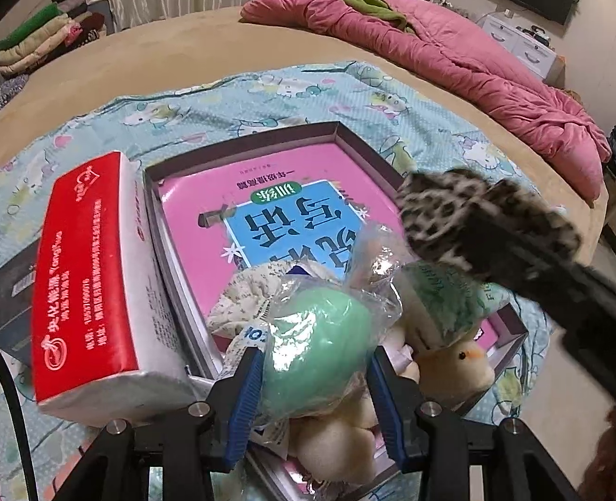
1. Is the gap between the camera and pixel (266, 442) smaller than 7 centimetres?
No.
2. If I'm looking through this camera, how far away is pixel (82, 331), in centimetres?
9.7 centimetres.
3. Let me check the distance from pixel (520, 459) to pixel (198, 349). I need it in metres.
0.172 metres.
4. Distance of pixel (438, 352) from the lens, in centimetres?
15.9 centimetres.
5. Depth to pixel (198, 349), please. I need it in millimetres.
162 millimetres.
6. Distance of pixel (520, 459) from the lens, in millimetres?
41 millimetres.
